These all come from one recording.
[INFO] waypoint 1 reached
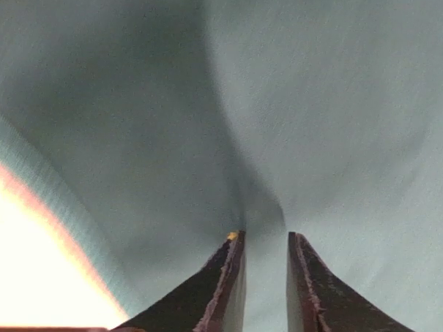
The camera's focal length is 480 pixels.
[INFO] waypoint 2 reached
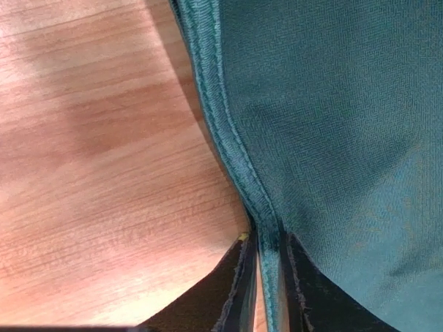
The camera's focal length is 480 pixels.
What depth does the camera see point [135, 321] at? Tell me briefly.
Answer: Estimated at 6.1 inches.
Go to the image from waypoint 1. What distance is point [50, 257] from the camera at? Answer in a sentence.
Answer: It's roughly 5.9 inches from the lens.
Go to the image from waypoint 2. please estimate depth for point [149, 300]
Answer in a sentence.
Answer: That's 6.0 inches.
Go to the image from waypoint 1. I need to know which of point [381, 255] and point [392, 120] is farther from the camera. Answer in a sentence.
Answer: My answer is point [381, 255].
